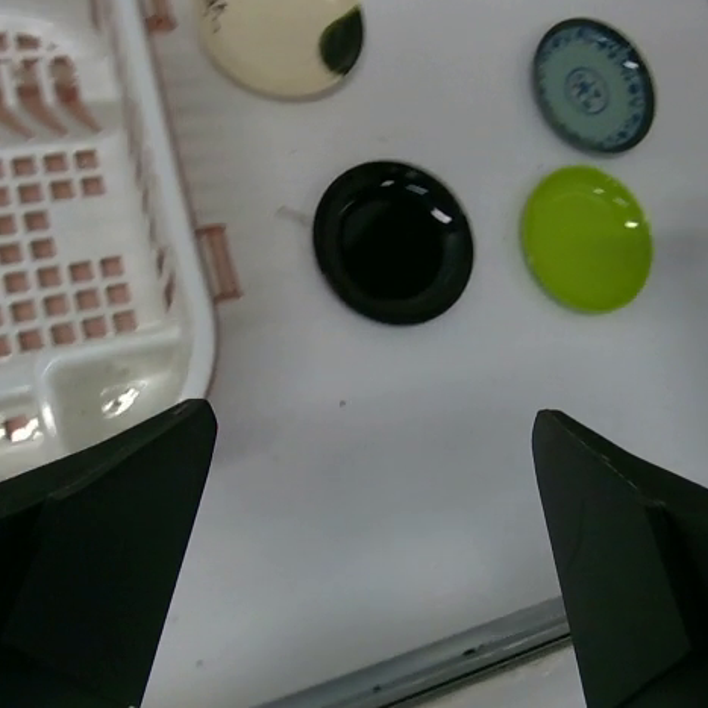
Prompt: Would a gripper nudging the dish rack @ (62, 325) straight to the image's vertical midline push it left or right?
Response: right

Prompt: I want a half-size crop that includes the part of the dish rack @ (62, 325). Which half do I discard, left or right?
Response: right

